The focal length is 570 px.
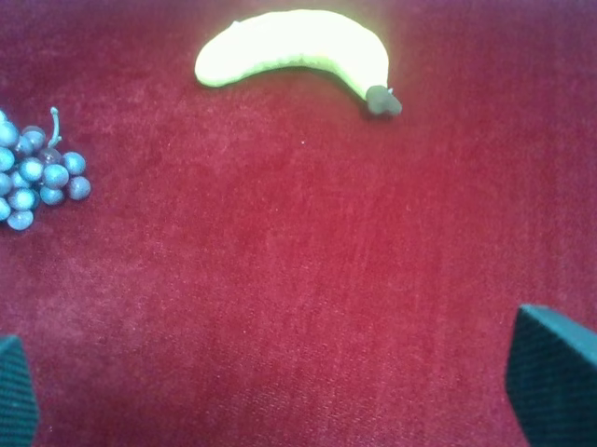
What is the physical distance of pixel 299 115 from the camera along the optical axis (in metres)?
0.49

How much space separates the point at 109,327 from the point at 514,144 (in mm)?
337

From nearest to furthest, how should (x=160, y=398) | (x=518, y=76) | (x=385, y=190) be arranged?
(x=160, y=398) → (x=385, y=190) → (x=518, y=76)

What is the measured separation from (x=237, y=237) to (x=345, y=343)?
0.12 m

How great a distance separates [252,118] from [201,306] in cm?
18.0

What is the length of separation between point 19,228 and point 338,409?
0.28m

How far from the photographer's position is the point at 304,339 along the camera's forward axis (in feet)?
1.25

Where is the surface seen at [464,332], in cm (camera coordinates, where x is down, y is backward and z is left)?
(6.4, -37.8, -10.5)

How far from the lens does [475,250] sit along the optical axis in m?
0.41

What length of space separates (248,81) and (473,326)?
29.3 centimetres

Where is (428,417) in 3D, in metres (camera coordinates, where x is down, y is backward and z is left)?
(0.111, -0.350, -0.075)

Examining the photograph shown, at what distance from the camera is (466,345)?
0.37 metres

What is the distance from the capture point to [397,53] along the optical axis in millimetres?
529

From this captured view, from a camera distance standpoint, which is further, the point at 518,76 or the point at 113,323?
the point at 518,76

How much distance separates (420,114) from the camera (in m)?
0.49

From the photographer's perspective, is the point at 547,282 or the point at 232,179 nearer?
the point at 547,282

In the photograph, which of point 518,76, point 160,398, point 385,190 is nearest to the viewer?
point 160,398

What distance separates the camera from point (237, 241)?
0.43 metres

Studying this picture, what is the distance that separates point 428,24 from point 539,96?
0.427ft

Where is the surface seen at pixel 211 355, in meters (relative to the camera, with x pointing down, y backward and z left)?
(0.080, -0.380, 0.062)

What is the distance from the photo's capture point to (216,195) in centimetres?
45.2

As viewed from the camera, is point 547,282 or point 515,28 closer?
point 547,282

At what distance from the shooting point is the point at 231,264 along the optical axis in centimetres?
41.7
